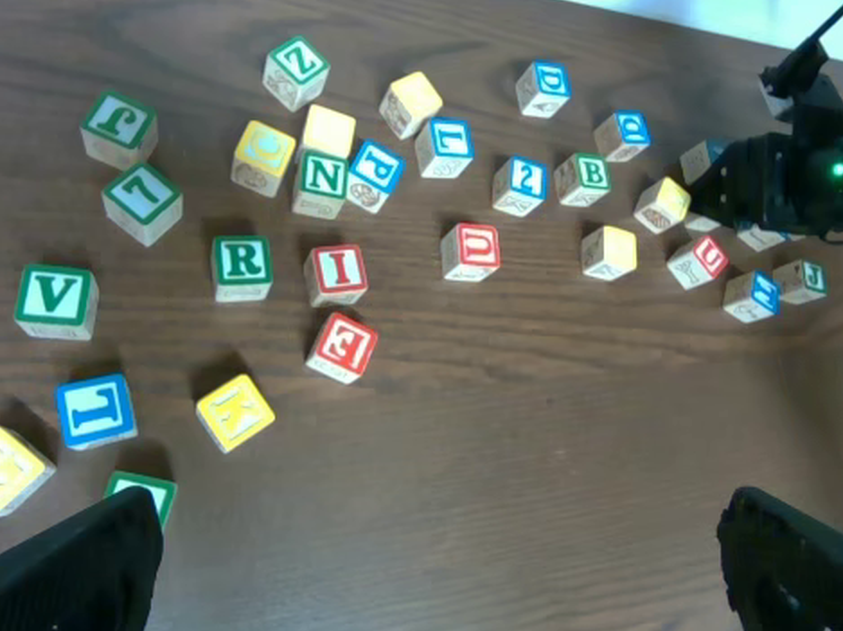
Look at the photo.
Prompt: how much distance between gripper fingers and the animal-picture cube @ (121, 126)
Use m. Answer in JSON.
Response: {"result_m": 0.32}

Prompt: What's the horizontal offset of the yellow cube @ (234, 412) from the tool tip in this view in m? Answer in JSON. Use signs: + is right.
Response: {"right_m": -0.11}

Prompt: Tell me how far the end effector's fingertips are from the blue-faced cube @ (94, 401). Use m. Answer in JSON.
Response: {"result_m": 0.25}

